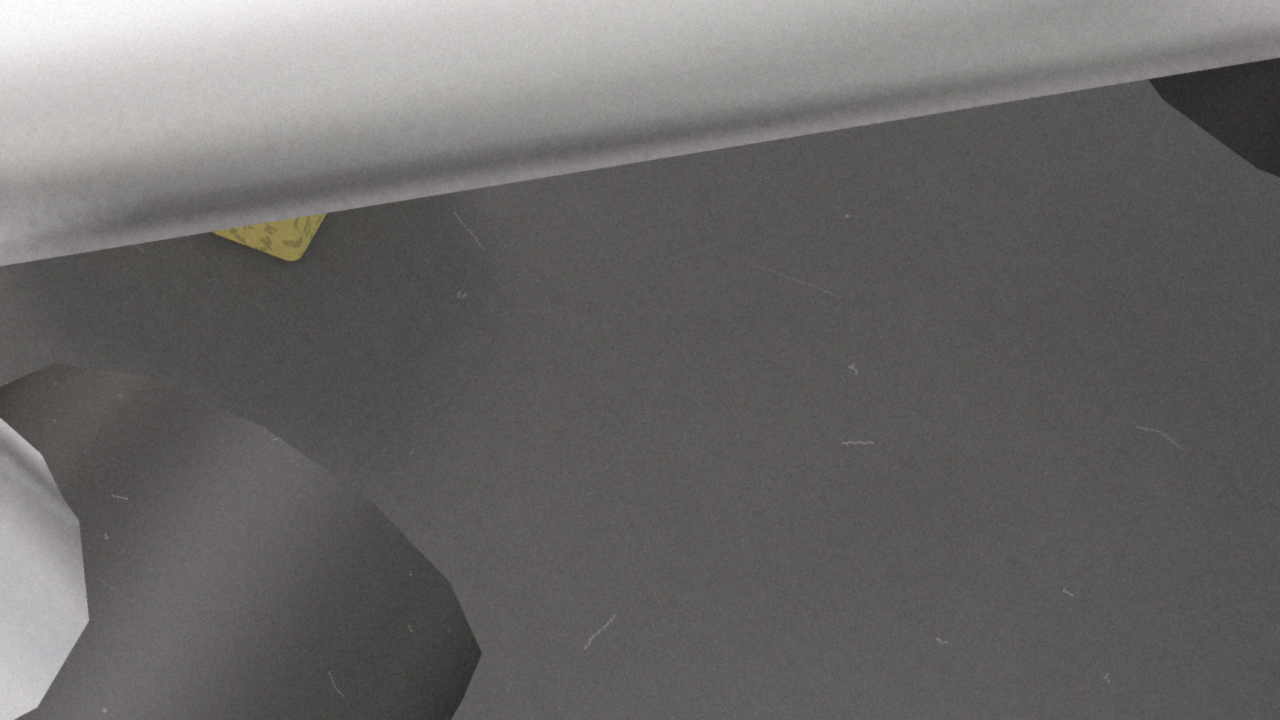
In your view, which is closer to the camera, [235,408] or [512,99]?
[512,99]

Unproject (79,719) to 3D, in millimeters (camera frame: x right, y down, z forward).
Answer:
(-82, 53, 529)

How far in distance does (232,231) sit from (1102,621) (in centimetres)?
21.7

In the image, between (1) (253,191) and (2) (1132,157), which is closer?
(1) (253,191)

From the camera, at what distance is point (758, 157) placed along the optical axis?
2.787ft

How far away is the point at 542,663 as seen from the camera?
0.779 meters

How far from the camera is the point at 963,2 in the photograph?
0.544 metres

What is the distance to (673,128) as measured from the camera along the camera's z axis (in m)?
0.545

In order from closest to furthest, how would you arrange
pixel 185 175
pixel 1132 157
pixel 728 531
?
pixel 185 175 → pixel 728 531 → pixel 1132 157

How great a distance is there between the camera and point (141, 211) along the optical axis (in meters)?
0.521

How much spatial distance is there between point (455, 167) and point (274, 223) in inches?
11.38

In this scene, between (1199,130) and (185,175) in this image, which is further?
(1199,130)

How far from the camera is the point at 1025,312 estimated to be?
827 millimetres

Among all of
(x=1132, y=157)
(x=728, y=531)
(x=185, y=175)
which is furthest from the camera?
(x=1132, y=157)

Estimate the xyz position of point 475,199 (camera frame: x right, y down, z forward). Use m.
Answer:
(-0.038, -0.037, 0.843)

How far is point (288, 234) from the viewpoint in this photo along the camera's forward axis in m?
0.823

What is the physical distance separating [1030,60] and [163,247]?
32.8cm

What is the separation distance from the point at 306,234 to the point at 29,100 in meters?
0.329

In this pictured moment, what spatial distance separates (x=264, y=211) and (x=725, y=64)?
7.2 centimetres

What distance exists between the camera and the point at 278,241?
826 mm

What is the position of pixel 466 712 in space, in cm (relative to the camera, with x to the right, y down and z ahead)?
(-3.7, 7.5, 77.3)

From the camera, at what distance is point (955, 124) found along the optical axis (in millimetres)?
855

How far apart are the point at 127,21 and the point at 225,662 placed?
0.100 metres
